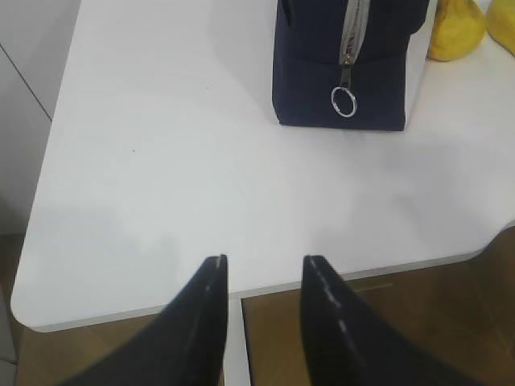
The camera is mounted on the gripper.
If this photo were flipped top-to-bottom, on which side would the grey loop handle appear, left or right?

right

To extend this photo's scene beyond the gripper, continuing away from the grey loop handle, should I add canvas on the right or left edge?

left

